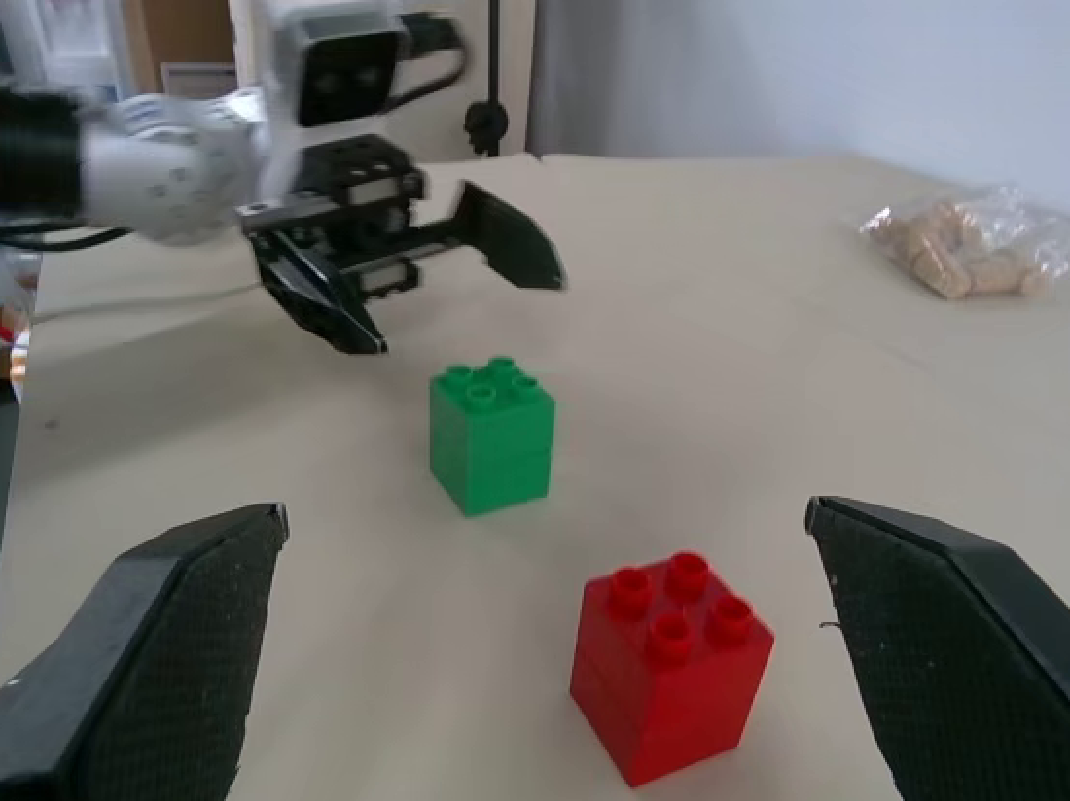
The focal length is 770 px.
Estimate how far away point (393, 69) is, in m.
0.286
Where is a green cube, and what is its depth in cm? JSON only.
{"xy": [495, 417], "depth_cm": 24.3}
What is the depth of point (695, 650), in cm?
16.1
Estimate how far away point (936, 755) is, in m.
0.074
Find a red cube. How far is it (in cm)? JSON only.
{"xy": [672, 652], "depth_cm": 15.7}
